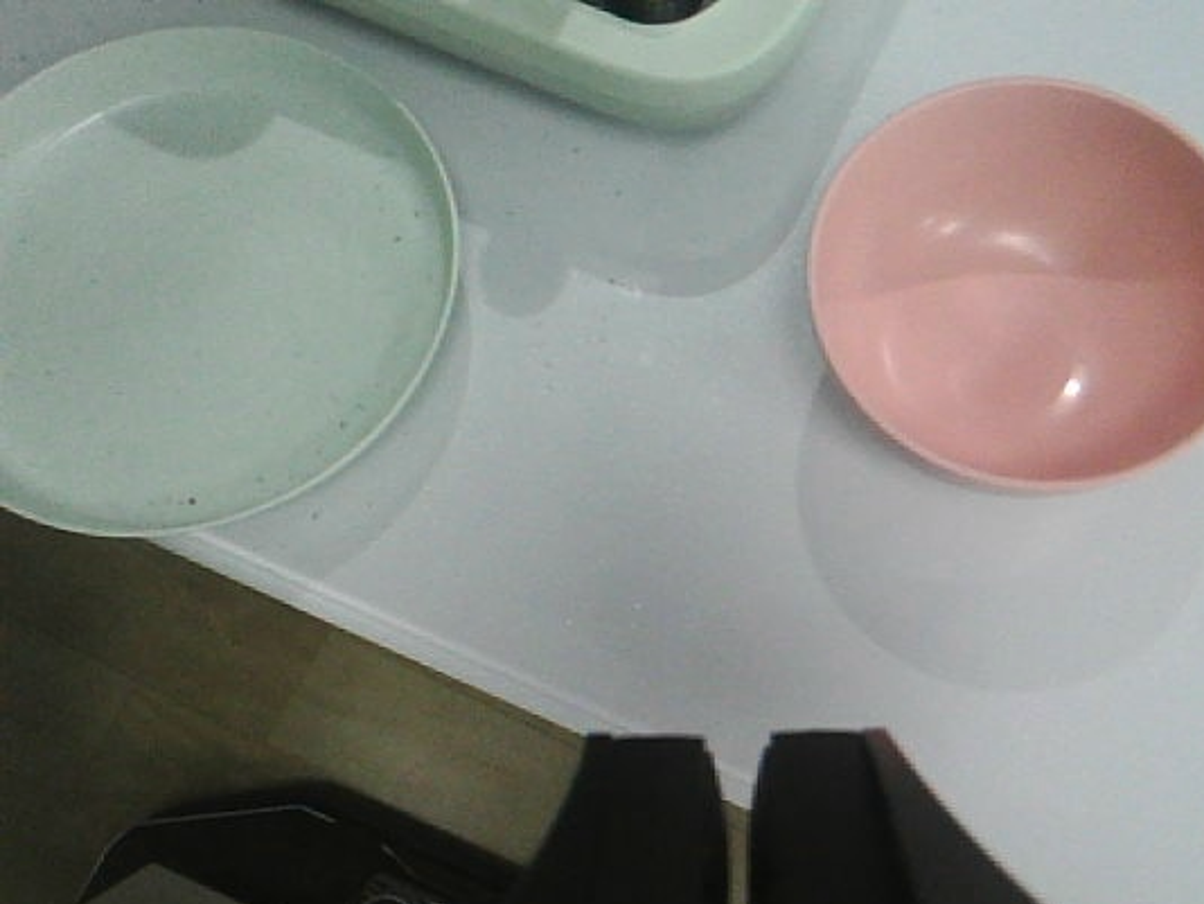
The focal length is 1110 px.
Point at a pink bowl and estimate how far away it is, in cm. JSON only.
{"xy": [1040, 269], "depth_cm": 37.6}
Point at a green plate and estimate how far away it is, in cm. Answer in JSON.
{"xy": [228, 219], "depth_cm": 39.1}
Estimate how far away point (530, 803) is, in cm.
107.6
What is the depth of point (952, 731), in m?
0.349
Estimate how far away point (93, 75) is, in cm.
39.1
